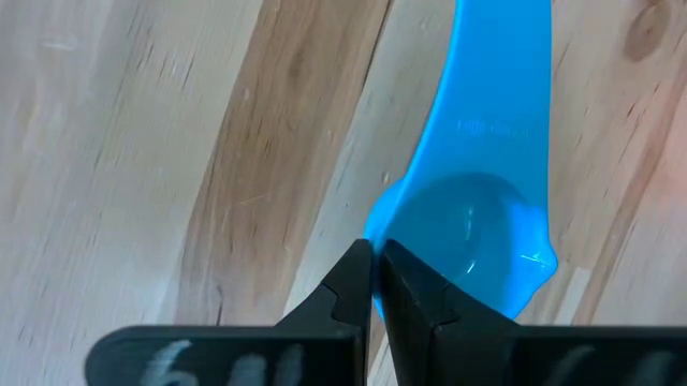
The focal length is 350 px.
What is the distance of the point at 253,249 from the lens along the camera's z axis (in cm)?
13.2

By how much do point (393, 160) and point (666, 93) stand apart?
0.133 meters

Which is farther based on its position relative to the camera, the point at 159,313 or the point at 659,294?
the point at 659,294

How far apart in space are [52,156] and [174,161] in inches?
1.52

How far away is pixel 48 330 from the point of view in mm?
123

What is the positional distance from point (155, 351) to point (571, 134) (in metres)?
0.171

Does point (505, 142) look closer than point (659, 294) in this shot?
Yes

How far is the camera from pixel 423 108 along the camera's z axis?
137 mm

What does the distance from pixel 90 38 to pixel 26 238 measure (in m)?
0.071

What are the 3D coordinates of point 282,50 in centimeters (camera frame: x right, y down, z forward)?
(-2.3, -5.2, 12.5)

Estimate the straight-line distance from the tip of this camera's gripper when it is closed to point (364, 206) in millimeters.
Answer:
32

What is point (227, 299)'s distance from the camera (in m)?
0.133

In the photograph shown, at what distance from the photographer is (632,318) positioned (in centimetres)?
17.1

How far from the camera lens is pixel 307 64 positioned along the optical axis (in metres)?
0.127

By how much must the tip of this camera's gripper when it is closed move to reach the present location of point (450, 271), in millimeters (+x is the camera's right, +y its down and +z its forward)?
(26, 7, 9)

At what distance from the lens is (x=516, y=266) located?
0.389 ft

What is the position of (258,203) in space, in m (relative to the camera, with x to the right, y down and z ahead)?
(-0.033, 0.003, 0.130)

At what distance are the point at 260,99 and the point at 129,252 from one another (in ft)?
0.238

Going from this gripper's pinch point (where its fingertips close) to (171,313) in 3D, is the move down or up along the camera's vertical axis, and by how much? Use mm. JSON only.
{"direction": "down", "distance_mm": 25}

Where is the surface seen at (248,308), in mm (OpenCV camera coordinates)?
(-38, 44, 135)

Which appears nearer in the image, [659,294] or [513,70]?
[513,70]

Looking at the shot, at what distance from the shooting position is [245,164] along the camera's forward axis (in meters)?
0.127

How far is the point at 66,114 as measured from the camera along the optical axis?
0.115 metres

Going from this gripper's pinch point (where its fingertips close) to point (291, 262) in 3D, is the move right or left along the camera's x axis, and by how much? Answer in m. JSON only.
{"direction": "left", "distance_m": 0.031}

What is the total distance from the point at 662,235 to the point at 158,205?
22.6 centimetres

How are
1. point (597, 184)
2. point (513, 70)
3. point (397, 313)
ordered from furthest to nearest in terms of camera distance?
1. point (597, 184)
2. point (513, 70)
3. point (397, 313)

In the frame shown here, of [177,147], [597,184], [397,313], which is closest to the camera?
[397,313]
